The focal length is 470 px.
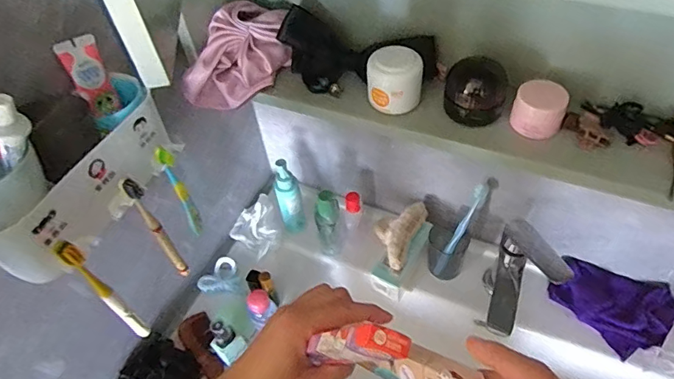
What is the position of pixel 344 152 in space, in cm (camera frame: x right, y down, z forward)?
(1.3, -6.1, 77.0)

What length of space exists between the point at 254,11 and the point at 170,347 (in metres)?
0.48

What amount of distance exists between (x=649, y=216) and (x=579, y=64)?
263 millimetres

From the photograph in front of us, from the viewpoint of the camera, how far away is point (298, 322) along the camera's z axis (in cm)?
34.7

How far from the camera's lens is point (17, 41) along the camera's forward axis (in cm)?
42.2

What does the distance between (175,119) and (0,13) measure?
0.842 ft

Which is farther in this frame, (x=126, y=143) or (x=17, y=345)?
(x=17, y=345)

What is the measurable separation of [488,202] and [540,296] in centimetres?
16.6

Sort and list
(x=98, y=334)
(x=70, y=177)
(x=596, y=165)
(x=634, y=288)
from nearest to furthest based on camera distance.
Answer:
(x=70, y=177) → (x=596, y=165) → (x=98, y=334) → (x=634, y=288)

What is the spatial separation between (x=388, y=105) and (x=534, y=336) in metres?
0.44

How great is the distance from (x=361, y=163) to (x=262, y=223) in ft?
0.67

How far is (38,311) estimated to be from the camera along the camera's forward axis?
518mm

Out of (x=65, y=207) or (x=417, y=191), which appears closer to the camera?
(x=65, y=207)

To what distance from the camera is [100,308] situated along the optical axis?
0.59 meters

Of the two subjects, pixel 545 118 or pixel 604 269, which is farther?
pixel 604 269

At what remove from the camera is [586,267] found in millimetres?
709

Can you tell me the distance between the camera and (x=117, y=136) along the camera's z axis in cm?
45.0

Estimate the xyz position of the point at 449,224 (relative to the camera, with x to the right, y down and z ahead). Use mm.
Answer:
(186, 58, 768)

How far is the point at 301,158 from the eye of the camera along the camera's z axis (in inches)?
32.75

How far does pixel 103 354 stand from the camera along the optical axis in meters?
0.62

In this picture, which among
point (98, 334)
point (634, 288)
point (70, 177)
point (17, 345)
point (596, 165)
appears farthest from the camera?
point (634, 288)

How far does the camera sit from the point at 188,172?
0.72 meters

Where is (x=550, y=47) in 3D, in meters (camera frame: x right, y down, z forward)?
(0.227, -0.152, 0.484)
